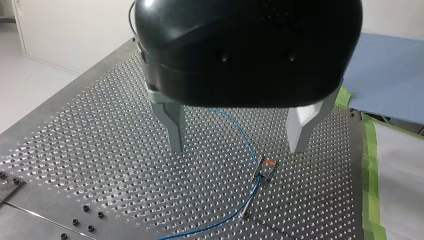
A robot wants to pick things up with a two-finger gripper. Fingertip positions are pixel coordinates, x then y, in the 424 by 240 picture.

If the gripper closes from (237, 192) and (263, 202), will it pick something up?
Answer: No

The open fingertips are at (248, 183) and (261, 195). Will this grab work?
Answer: Yes

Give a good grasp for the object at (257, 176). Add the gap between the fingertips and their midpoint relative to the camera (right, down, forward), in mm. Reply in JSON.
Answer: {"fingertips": [[247, 177], [264, 185]], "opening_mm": 40, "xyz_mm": [91, 117, 681]}

